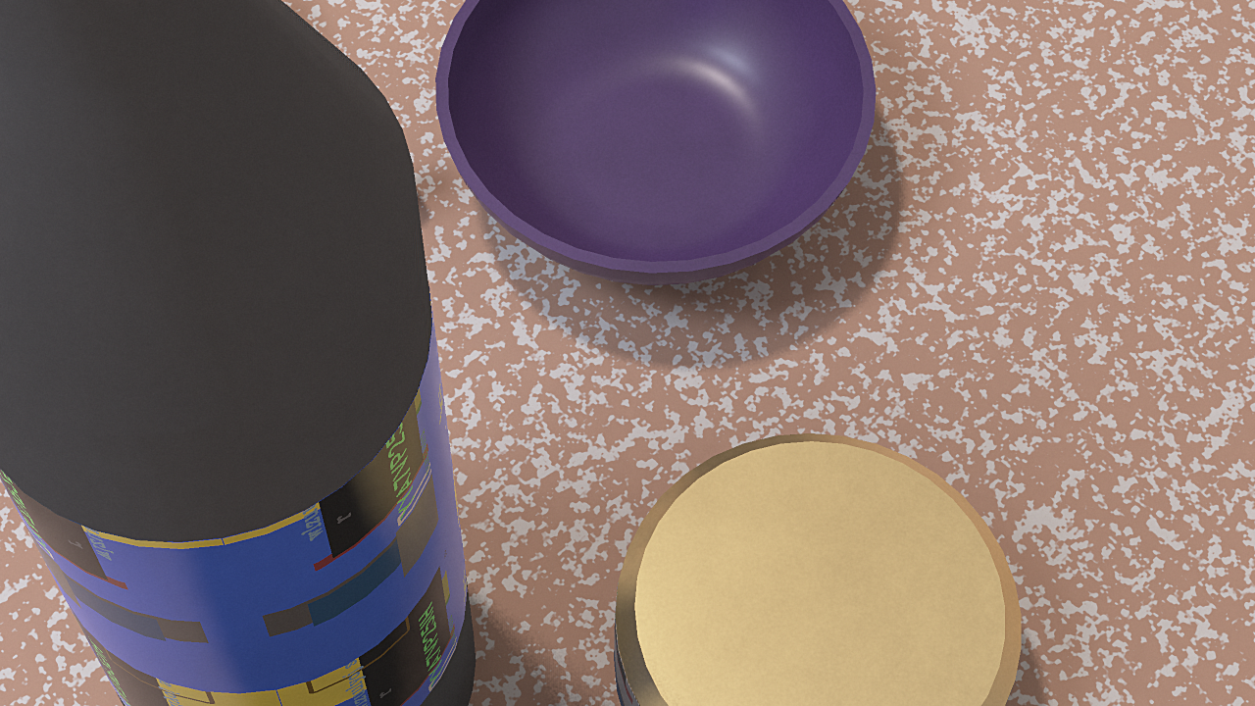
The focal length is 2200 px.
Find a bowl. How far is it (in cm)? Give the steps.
Pixel: (656, 126)
Endpoints: (444, 142), (867, 142)
Size in the image = 867 - 444 = 423 px
Actual size ≈ 9.9 cm
Distance from the camera = focal length · actual size / size in the image = 2200 · 9.9 / 423 = 51.5 cm
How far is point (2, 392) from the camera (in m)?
0.31
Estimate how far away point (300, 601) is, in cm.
36.7
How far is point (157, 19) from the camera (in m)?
0.27
